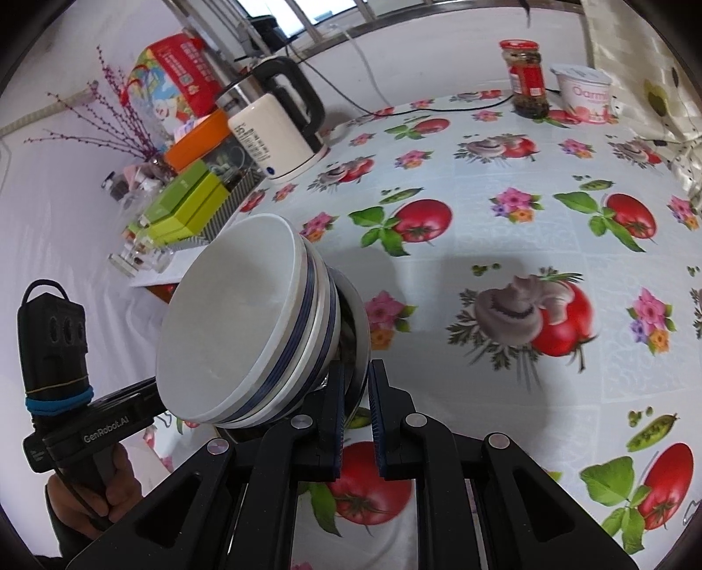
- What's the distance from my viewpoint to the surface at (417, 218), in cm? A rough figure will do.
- 28cm
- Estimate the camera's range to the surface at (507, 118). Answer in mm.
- 315mm
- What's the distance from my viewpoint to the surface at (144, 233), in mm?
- 611mm
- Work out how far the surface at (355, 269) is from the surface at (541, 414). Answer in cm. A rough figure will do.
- 22cm
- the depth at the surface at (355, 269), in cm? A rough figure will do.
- 28cm
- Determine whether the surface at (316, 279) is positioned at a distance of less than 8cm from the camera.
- no
